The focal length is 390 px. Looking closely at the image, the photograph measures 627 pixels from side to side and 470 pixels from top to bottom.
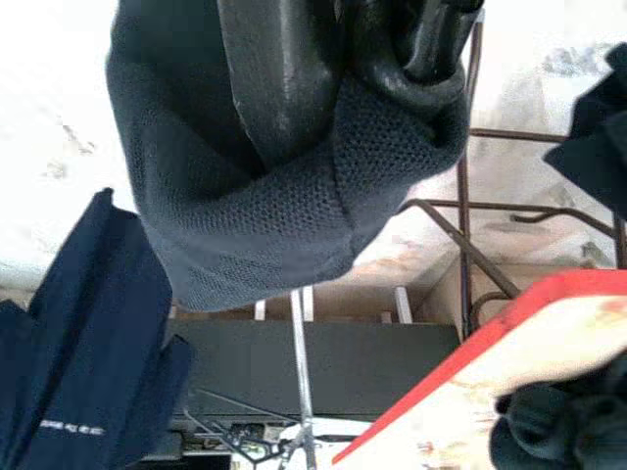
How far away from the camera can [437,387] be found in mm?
396

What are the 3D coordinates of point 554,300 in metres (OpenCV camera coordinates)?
(0.154, 0.038, 0.250)

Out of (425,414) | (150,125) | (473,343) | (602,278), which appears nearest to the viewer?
(150,125)

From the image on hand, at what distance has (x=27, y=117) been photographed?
972mm

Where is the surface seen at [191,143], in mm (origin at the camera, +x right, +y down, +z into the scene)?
(-26, -21, 83)

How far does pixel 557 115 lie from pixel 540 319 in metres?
0.934

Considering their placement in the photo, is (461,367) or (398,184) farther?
(461,367)

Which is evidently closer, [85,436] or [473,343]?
[473,343]

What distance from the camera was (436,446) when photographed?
59.2 centimetres

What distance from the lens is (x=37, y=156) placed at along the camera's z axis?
3.523 ft

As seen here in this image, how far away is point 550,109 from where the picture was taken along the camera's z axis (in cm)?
97.1

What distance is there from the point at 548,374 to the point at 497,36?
2.495 ft

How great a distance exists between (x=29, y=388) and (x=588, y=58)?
1.303m

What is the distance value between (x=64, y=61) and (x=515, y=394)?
1049 millimetres

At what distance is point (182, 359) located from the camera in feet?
2.992

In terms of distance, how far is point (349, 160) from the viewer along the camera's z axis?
60 millimetres

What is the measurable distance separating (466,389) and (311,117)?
0.389 m

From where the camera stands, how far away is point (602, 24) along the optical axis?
2.659ft

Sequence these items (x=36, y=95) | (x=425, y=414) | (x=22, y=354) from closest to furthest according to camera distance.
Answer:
(x=425, y=414), (x=22, y=354), (x=36, y=95)

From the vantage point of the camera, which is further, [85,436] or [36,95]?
[36,95]

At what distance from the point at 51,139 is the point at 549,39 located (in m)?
1.225

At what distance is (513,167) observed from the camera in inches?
44.06

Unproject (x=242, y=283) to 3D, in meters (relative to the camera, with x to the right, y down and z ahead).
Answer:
(-0.017, 0.010, 0.095)
